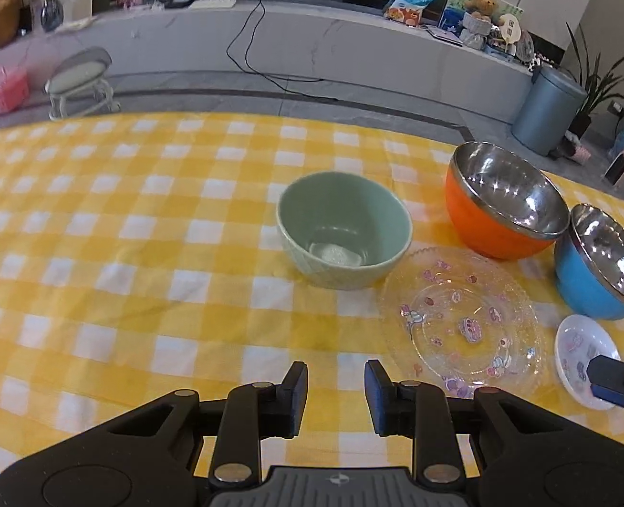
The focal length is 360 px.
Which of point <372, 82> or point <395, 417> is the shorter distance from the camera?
point <395, 417>
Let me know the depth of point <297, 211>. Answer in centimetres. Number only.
26.7
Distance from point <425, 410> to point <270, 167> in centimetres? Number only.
31.3
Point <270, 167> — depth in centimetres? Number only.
35.7
